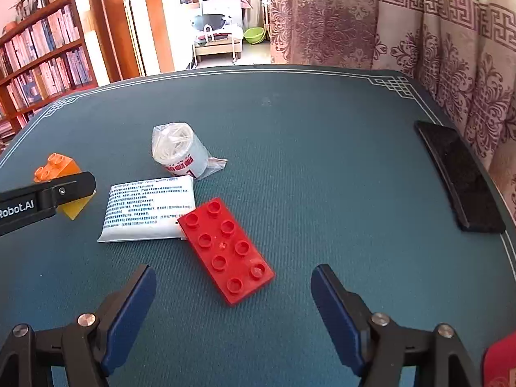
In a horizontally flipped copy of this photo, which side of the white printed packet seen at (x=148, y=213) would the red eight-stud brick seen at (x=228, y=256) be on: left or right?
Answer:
Left
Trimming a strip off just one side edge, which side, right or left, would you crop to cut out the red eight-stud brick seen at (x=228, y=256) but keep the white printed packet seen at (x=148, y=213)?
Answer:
Right
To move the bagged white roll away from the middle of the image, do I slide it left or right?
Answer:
Left
